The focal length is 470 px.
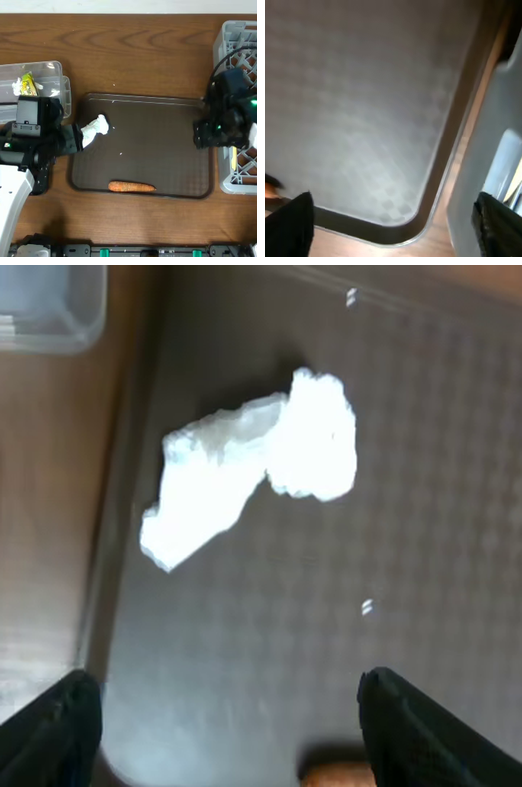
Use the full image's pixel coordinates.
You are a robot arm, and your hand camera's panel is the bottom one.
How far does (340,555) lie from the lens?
257 mm

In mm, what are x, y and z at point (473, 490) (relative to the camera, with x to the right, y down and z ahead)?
(124, -21, 285)

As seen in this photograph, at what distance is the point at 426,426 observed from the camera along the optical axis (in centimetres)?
27.3

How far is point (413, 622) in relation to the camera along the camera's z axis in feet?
0.899

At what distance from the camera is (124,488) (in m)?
0.217

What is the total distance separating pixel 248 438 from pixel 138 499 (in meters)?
0.060

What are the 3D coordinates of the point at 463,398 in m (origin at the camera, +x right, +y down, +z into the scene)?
(0.117, -0.074, 0.281)

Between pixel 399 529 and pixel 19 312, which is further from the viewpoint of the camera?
pixel 399 529

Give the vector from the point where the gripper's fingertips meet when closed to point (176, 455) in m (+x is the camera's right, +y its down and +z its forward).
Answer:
(-0.031, -0.066, 0.120)

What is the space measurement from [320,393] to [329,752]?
0.189m

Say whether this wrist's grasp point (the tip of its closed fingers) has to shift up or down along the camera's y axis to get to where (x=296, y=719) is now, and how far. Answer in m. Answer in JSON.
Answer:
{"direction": "down", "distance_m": 0.069}

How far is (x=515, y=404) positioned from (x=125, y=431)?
231mm

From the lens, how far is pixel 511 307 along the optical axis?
28.9 cm

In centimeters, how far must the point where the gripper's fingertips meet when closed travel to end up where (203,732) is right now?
15.9

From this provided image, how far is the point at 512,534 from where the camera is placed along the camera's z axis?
29.6cm

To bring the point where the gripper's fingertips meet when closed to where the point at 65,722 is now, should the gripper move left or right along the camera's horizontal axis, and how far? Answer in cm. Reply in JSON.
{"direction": "left", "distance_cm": 2.4}

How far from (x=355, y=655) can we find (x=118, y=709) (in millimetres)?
128

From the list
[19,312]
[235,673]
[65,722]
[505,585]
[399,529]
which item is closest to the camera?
[65,722]

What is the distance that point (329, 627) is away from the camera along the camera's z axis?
257 millimetres

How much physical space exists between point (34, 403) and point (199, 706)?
6.50 inches

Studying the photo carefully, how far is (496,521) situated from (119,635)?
227 mm

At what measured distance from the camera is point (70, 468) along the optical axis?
0.693 ft

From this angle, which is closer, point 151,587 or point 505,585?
point 151,587

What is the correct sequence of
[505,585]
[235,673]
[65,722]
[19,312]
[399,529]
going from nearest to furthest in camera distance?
[65,722], [19,312], [235,673], [399,529], [505,585]

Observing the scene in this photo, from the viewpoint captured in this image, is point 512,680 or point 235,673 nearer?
point 235,673

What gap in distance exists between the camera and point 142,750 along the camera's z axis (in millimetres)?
225

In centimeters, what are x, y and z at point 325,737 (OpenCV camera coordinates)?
(3.5, 11.5, 25.8)
